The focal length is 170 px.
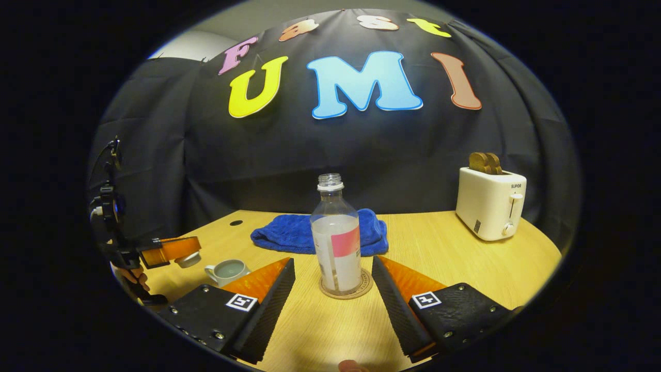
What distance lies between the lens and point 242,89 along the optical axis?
1.678ft

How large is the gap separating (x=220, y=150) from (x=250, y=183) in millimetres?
242

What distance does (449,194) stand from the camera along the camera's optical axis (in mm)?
421

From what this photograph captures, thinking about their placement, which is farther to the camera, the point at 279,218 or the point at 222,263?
the point at 279,218

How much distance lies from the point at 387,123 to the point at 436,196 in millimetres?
291

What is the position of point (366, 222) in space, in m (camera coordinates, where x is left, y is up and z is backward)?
(-0.080, -0.082, -0.363)

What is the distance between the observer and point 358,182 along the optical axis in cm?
50.2

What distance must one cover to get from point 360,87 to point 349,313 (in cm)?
61.6

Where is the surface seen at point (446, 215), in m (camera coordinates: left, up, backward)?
(-0.349, -0.083, -0.405)

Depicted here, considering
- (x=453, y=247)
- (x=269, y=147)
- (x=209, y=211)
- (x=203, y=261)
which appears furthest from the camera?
(x=209, y=211)

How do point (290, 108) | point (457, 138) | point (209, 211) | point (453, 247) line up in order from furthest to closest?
point (209, 211) → point (290, 108) → point (457, 138) → point (453, 247)

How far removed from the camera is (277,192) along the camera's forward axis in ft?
1.99

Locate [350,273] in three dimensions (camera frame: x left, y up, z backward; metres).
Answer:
(-0.025, -0.118, -0.184)

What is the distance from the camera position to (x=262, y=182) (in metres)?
0.61

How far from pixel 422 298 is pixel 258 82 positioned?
79.9 cm

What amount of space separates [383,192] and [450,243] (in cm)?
26.7

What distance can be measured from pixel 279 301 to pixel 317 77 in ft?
2.11

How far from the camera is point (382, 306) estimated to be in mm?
161

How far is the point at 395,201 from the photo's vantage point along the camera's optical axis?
48.4 cm

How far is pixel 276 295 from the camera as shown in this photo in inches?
3.33

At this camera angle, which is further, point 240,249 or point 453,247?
point 240,249

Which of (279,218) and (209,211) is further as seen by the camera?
(209,211)

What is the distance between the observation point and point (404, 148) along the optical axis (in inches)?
17.11
